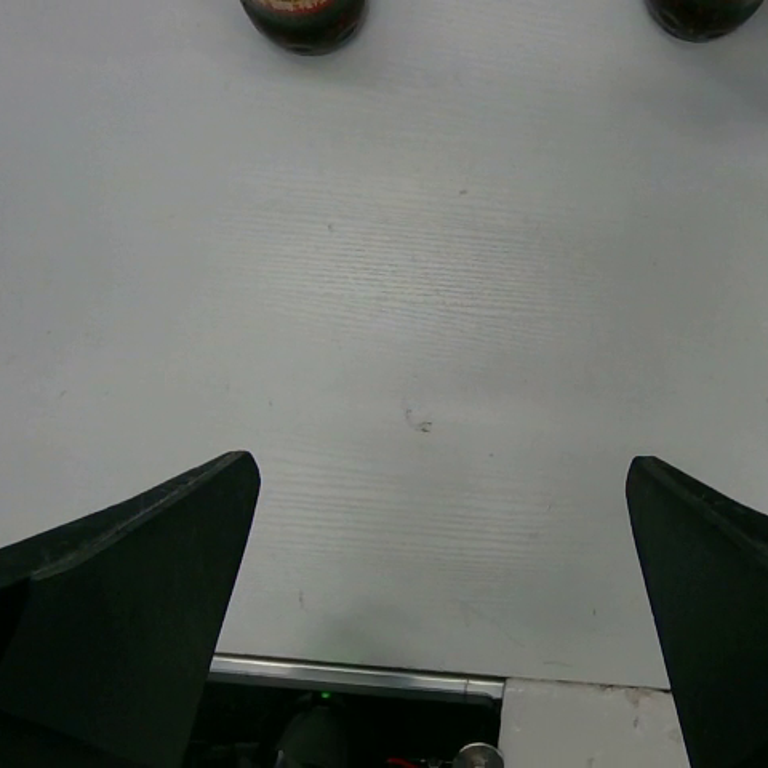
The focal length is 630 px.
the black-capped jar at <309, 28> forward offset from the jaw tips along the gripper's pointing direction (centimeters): 25
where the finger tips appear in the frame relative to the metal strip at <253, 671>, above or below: above
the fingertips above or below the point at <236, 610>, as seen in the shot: above
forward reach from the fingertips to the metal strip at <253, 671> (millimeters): 18
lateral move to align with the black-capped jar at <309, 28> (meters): left: 0.07
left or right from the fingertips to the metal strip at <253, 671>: left
